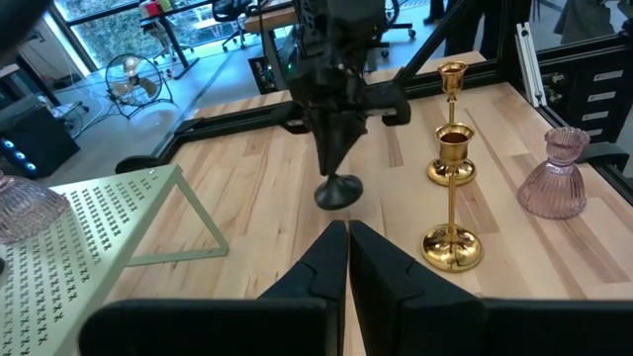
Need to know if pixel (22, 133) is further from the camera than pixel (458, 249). yes
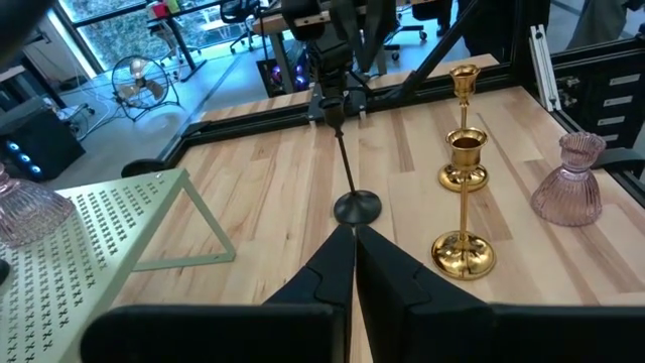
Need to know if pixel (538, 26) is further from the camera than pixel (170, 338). yes
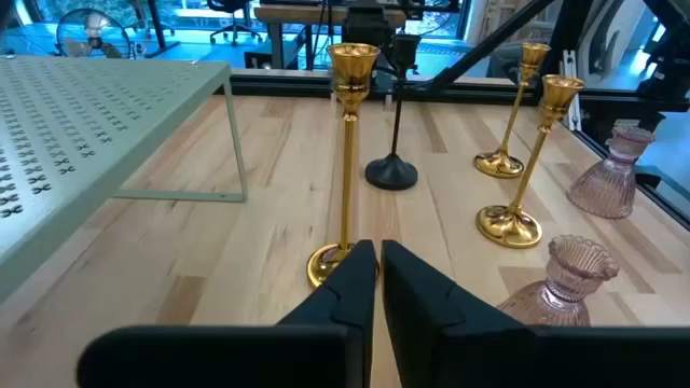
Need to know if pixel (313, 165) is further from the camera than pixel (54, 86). yes
